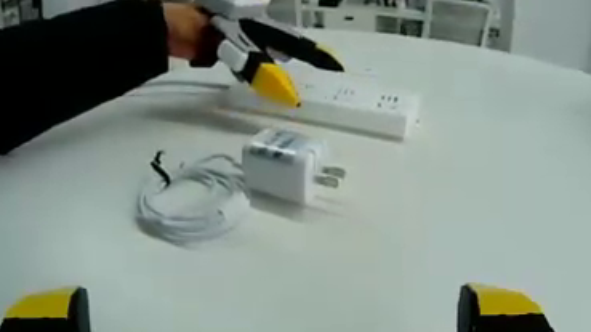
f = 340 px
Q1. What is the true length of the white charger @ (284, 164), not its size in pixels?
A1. Estimated 6.6 cm.

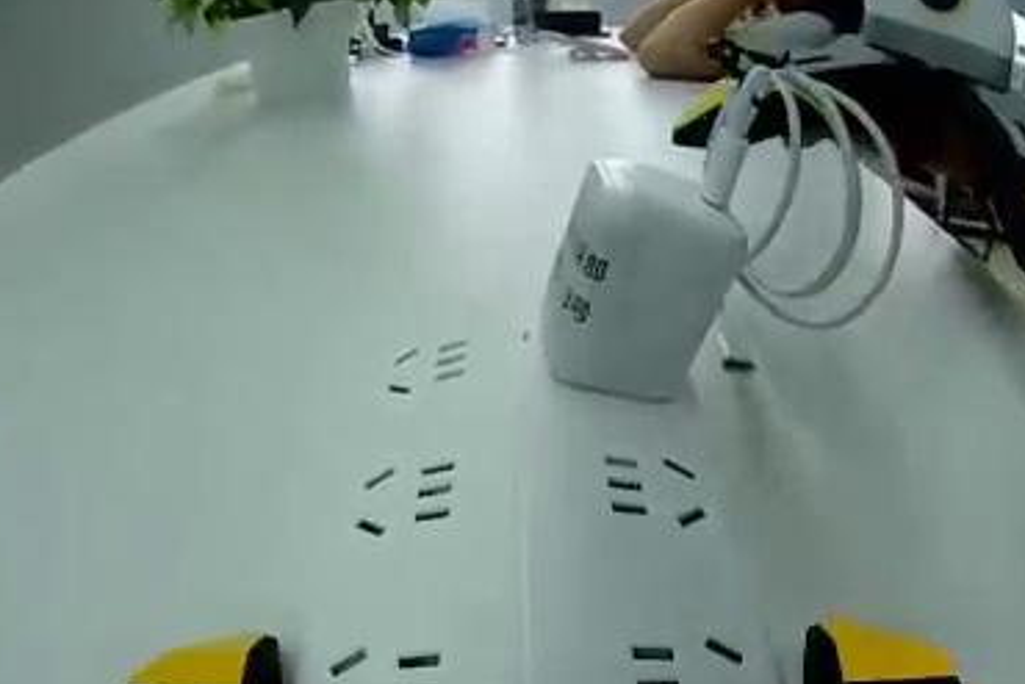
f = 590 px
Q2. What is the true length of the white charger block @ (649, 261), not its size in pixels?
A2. Estimated 5.5 cm.

